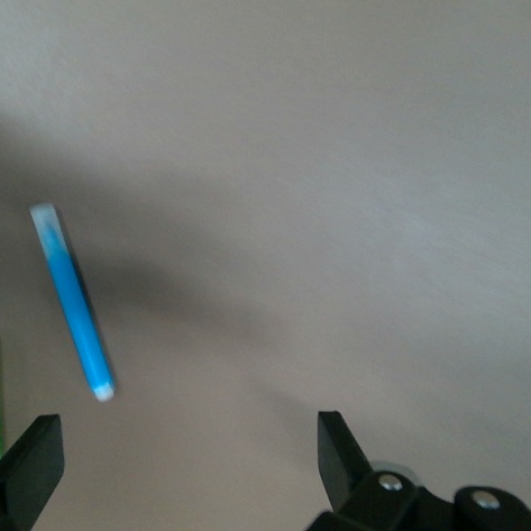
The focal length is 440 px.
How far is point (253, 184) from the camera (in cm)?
27.1
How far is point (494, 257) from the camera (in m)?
0.265
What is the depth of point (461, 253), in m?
0.266
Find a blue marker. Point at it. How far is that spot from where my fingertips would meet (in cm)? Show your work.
Where the fingertips would meet: at (190, 421), depth ≈ 16.4 cm
Blue marker: at (73, 301), depth ≈ 27.5 cm
Ahead = object depth - fingertip depth = 27.5 - 16.4 = 11.1 cm
Right of the fingertips ≈ -8.2 cm
Down from the fingertips ≈ -3.6 cm
Straight-line distance = √(ahead² + right² + down²) = √(11.1² + (-8.2)² + (-3.6)²) = 14.3 cm
